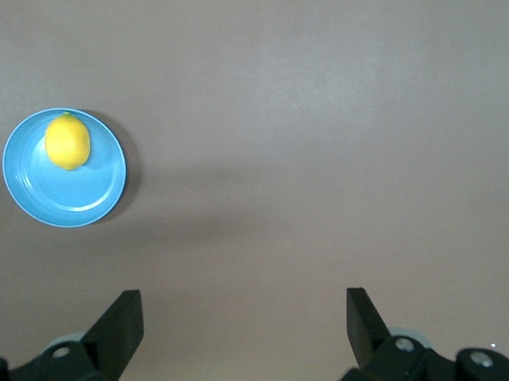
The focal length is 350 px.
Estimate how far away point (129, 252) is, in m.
0.61
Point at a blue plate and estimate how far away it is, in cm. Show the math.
Pixel: (59, 197)
Opposite edges: (3, 168), (125, 168)
Apparent span = 125 - 3 = 122 px
True span: about 19.7 cm
Depth = focal length * true span / apparent span = 350 * 19.7 / 122 = 56.5 cm
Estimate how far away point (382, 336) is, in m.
0.11
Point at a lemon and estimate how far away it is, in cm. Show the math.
Pixel: (66, 138)
Opposite edges: (53, 119), (81, 165)
Apparent span = sqrt((81 - 53)^2 + (165 - 119)^2) = 54 px
True span: about 8.0 cm
Depth = focal length * true span / apparent span = 350 * 8.0 / 54 = 51.9 cm
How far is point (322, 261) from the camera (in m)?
0.62
